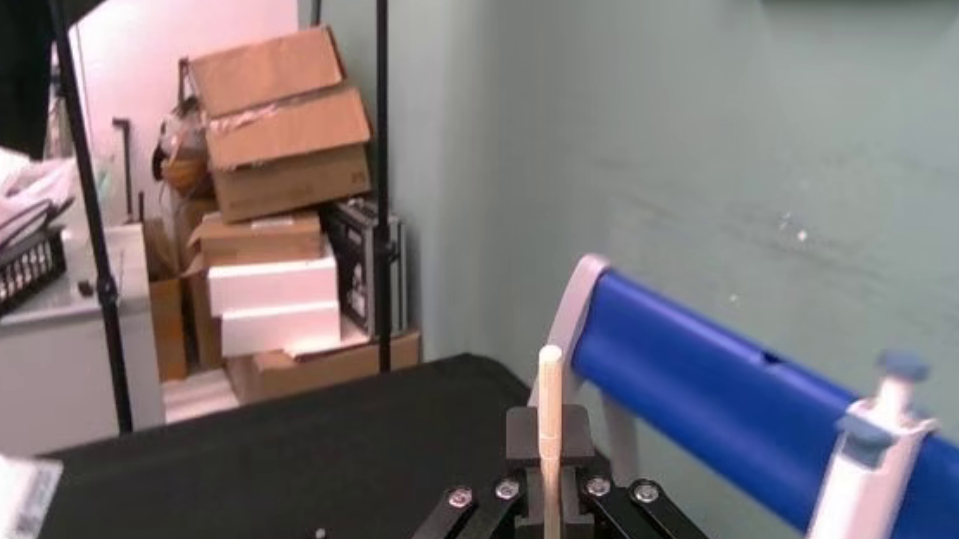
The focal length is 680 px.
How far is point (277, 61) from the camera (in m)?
1.705
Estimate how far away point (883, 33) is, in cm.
67.2
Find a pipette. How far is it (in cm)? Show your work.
Position in the image: (863, 479)
Opposite edges: (830, 460), (905, 490)
Size in pixels = √((905 - 830)² + (490 - 460)²) = 81 px
Actual size ≈ 3.1 cm
Distance = focal length · actual size / size in pixels = 680 · 3.1 / 81 = 26.0 cm
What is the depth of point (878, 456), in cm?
26.5
